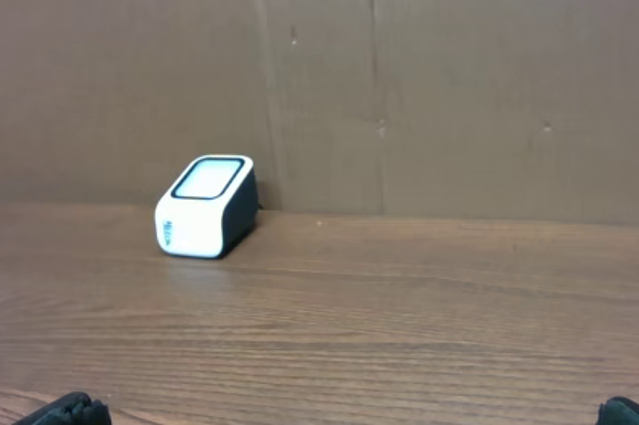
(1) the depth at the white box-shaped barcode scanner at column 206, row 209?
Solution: 553 millimetres.
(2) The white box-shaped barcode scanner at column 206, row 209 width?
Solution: 119 millimetres.
